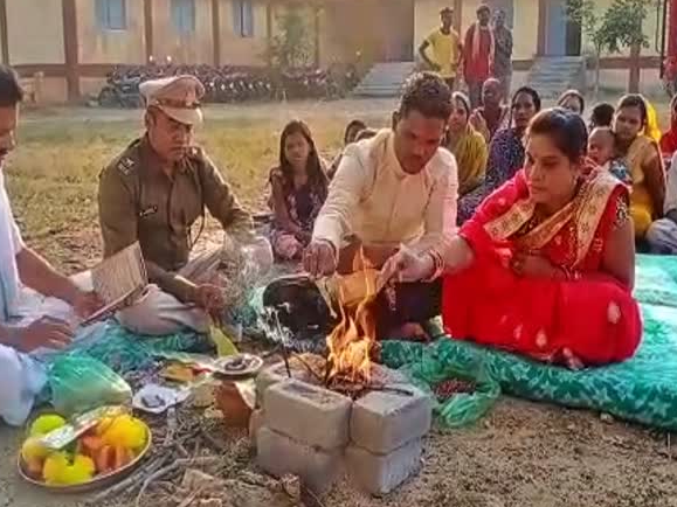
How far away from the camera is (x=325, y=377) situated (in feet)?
8.85

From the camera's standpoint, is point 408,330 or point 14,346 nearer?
point 14,346

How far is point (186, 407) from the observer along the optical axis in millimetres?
3141

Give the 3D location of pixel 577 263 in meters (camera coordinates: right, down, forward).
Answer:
(0.92, 0.04, 3.29)

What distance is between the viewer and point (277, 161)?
19.8 ft

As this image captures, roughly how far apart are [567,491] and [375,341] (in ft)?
3.98

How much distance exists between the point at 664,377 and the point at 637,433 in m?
0.27

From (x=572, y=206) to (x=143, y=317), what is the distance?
6.14 ft

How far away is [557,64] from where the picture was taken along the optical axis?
24.9 feet

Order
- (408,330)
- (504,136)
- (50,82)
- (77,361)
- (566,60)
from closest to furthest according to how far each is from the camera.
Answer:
(77,361) < (408,330) < (50,82) < (504,136) < (566,60)

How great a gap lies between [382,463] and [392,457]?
0.13ft

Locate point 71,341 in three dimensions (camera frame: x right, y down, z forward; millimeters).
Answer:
(-962, 318, 3031)

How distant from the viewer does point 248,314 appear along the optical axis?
13.2 ft

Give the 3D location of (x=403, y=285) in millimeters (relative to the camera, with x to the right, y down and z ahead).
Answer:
(288, 141, 3716)

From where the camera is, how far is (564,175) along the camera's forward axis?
316 cm

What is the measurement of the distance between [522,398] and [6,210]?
2081mm

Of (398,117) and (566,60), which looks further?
(566,60)

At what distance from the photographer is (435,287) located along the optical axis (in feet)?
12.4

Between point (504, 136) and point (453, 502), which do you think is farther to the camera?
point (504, 136)

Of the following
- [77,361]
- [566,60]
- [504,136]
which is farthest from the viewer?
[566,60]

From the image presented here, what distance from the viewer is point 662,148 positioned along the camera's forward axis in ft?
21.9

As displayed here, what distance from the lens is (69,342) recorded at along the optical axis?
2867 millimetres

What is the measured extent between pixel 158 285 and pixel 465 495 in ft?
5.68
